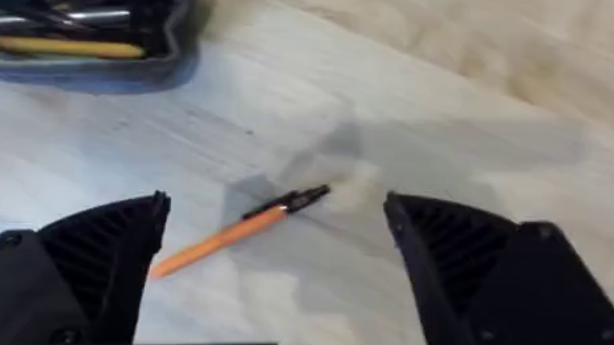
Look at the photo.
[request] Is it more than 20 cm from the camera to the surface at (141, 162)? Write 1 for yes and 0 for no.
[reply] 1
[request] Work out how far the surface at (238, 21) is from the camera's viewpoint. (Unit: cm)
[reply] 34.1
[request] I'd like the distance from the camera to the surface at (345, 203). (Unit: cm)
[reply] 34.3
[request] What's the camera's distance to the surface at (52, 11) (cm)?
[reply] 31.2
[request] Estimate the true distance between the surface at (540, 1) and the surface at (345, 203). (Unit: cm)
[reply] 18.5
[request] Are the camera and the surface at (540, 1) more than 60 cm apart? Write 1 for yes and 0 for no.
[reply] 0
